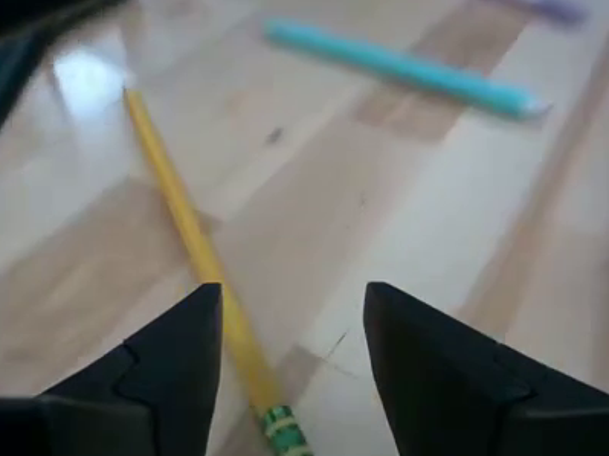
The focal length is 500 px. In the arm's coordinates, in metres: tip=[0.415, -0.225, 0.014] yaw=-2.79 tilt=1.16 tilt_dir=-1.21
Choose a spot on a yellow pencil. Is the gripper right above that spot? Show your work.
Yellow pencil: at (281, 429)
Spot straight below the gripper: (293, 361)
Offset right in the image ≈ -0.003 m
Offset up in the image ≈ -0.018 m
Image right, in the arm's axes = (cos(yaw), sin(yaw)) = (cos(-2.79), sin(-2.79)) = (-0.939, -0.344)
Image up, in the arm's axes = (-sin(yaw), cos(yaw)) = (0.344, -0.939)
Move = offset right × image right + offset up × image up = -0.003 × (-0.939, -0.344) + (-0.018) × (0.344, -0.939) = (-0.003, 0.018) m
New position = tip + move = (0.415, -0.225) + (-0.003, 0.018) = (0.412, -0.207) m
Length of the move = √((-0.003)² + 0.018²) = 0.018 m
Lined up (within 0.02 m)? 0.018 < 0.02, so yes
